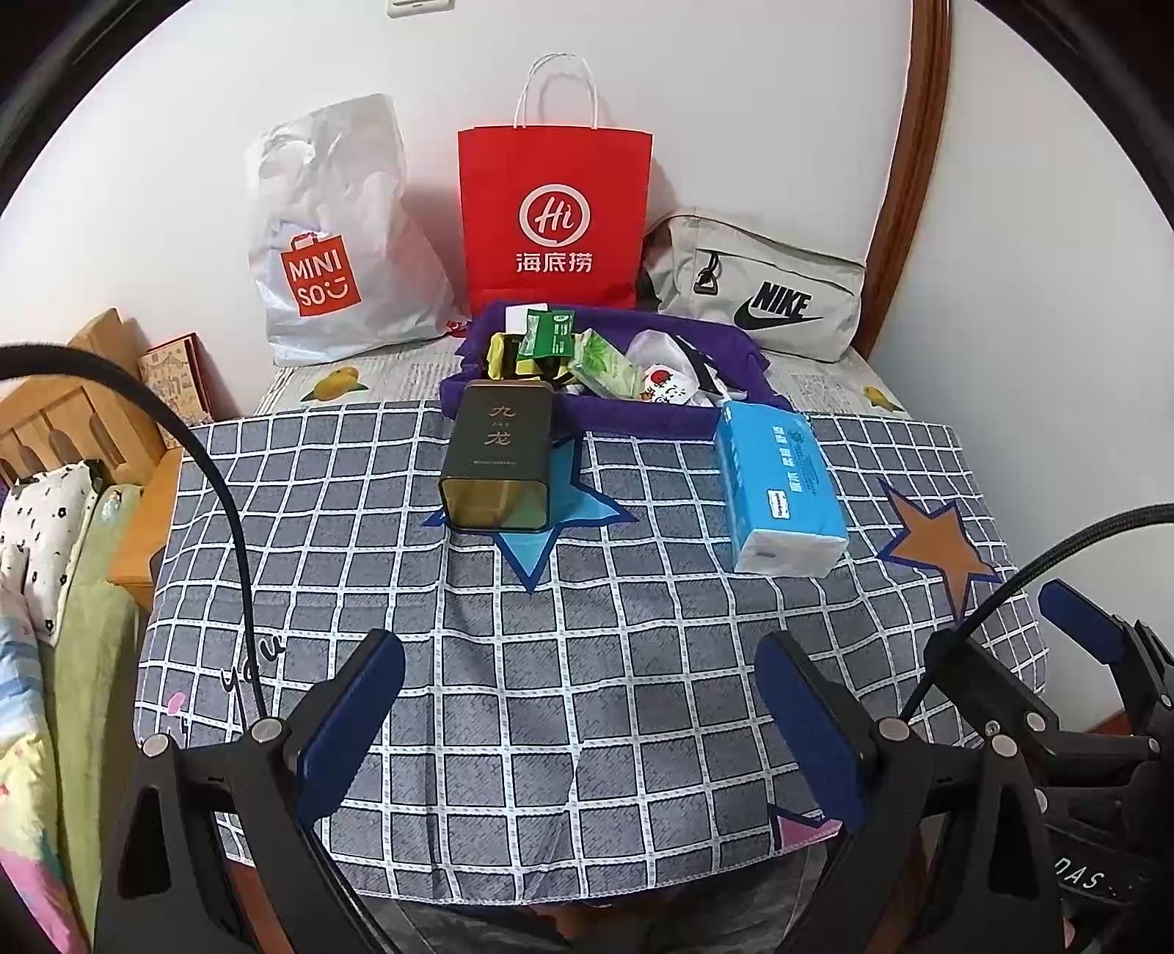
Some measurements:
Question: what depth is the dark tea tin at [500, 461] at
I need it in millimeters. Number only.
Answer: 320

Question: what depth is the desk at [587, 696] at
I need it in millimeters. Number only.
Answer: 274

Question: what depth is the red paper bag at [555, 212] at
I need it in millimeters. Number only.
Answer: 460

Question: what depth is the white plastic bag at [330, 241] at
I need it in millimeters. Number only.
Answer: 362

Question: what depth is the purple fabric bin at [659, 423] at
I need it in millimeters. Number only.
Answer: 424

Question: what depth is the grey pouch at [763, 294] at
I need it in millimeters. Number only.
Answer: 527

